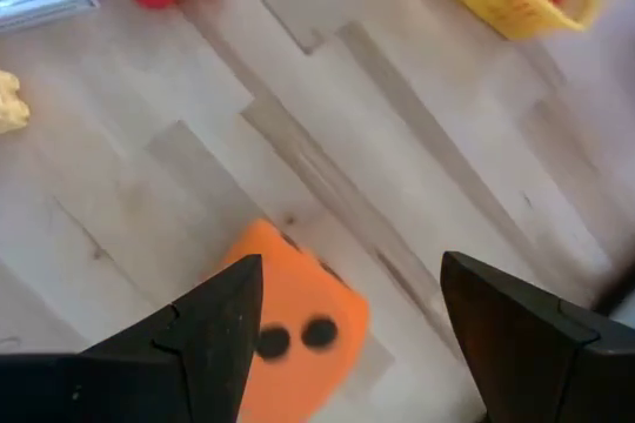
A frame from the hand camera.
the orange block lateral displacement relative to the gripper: left: 15 mm
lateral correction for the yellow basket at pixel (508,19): right
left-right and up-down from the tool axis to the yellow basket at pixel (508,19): right: 109 mm, up: 84 mm
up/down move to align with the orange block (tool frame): down: 50 mm
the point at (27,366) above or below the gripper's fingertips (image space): below
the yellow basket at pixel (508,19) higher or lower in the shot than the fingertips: higher
